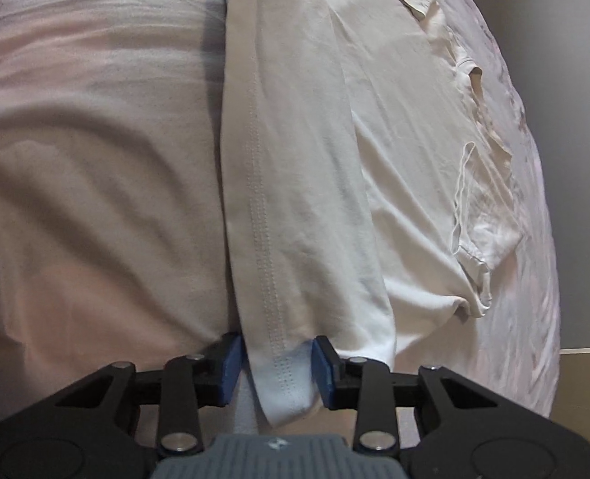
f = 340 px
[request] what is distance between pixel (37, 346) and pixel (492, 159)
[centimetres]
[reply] Roughly 54.9 cm
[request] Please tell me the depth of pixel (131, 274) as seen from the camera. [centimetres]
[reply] Roughly 12.0 cm
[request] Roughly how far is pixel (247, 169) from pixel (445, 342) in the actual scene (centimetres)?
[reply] Roughly 22.6 cm
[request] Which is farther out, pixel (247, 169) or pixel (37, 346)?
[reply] Pixel (247, 169)
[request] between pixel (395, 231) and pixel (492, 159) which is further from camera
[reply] Pixel (492, 159)
